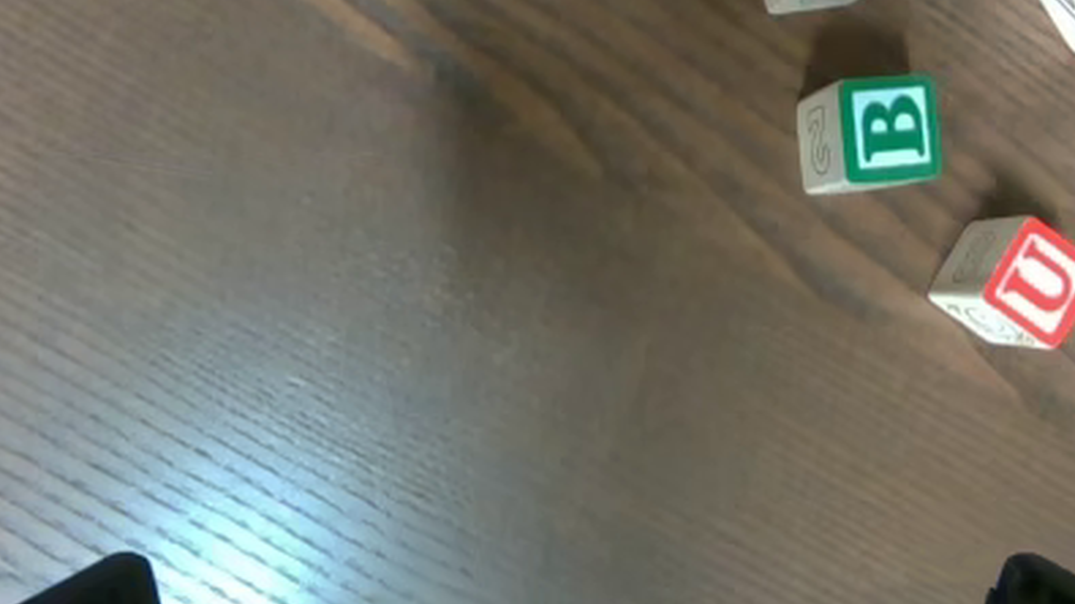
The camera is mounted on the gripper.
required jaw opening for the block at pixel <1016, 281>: 0.042 meters.
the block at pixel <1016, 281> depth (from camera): 0.261 meters.
